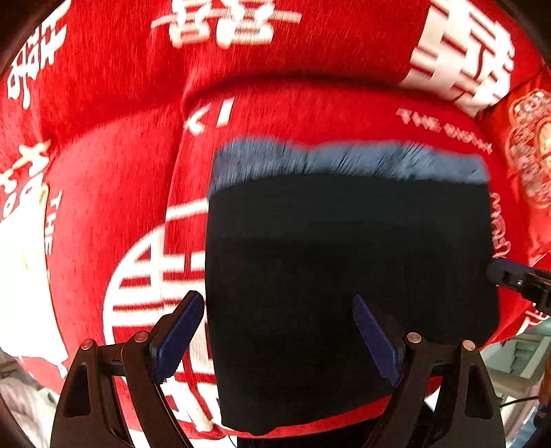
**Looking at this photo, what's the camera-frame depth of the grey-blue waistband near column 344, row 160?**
Roughly 5.0 inches

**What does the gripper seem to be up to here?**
It seems to be folding or picking up a piece of clothing.

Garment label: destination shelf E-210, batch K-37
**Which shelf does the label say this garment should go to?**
The label says it should go to shelf E-210.

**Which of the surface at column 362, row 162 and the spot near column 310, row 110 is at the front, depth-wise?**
The surface at column 362, row 162

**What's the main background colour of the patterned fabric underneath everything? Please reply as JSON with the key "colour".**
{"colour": "red"}

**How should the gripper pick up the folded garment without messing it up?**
Grip all layers together, lift gently

